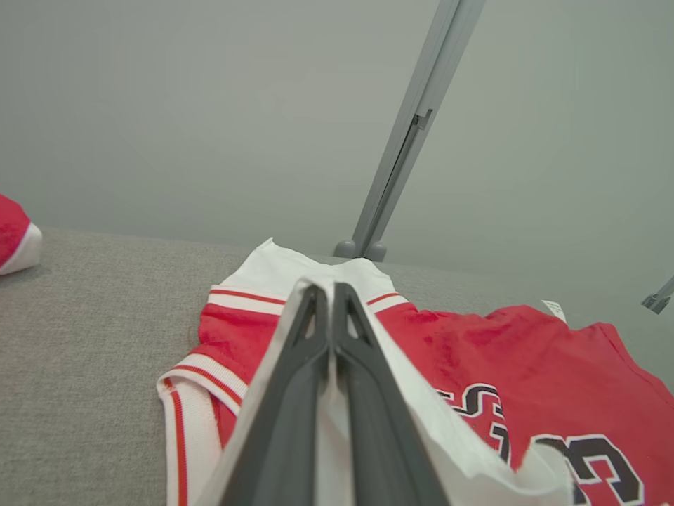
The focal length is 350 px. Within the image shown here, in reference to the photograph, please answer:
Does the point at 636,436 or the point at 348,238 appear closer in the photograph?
the point at 636,436

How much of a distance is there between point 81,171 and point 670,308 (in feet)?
4.866

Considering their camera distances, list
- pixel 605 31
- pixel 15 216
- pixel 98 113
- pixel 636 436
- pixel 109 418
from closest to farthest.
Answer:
pixel 109 418 → pixel 15 216 → pixel 636 436 → pixel 98 113 → pixel 605 31

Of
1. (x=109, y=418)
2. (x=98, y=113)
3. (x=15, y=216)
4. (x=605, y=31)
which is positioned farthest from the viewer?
(x=605, y=31)

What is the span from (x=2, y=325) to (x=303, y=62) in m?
0.453

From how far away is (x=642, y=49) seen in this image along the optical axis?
58.0 cm

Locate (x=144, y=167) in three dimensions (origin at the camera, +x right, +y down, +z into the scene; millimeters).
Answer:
(-288, -128, 519)

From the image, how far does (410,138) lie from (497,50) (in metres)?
0.189

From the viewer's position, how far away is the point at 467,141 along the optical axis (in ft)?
2.047

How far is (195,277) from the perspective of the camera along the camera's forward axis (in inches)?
10.71

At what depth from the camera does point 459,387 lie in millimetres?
226

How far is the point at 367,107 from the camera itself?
54.6cm

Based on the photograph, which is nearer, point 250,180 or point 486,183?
point 250,180

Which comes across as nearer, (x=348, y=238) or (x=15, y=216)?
(x=15, y=216)

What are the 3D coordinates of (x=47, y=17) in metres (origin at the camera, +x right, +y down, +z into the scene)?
(-0.346, -0.281, 0.389)

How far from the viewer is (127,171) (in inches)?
20.27

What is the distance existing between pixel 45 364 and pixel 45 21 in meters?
0.446

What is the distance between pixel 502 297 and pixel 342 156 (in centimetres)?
33.5

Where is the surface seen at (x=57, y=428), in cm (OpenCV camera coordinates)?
(-12.4, 7.8, 15.2)

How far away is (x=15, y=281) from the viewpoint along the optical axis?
21.6 cm

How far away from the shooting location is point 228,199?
0.579 meters

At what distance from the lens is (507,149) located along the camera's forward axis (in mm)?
648

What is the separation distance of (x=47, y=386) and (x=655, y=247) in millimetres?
1229
